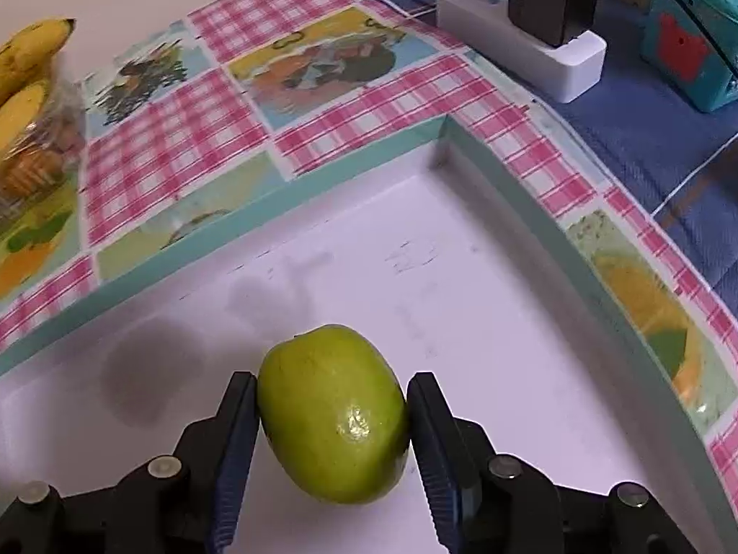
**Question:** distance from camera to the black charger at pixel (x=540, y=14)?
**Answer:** 7.6 inches or so.

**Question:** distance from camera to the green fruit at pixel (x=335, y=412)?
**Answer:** 4.0 inches or so.

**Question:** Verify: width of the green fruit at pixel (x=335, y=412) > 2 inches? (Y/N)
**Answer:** N

